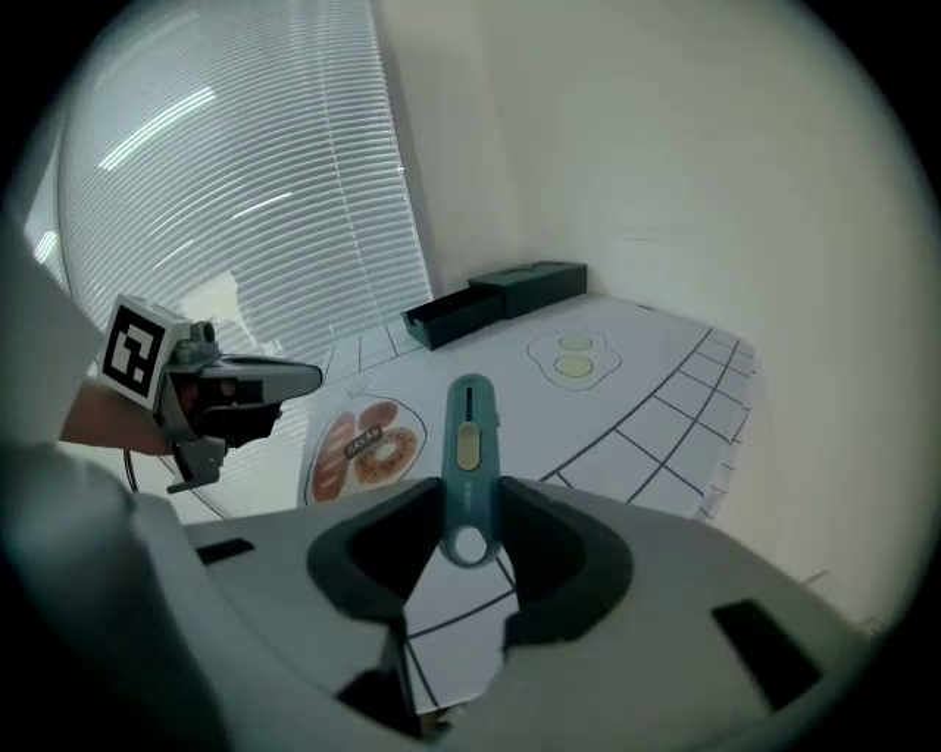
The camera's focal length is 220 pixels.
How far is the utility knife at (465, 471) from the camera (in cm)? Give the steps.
Actual size ≈ 2.7 cm
Opposite edges: (441, 471), (499, 471)
Apparent size = 499 - 441 = 58 px
Depth = focal length × actual size / apparent size = 220 × 2.7 / 58 = 10.2 cm
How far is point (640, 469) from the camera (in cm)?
13.6
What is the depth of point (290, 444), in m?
0.561
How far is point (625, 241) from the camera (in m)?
0.342
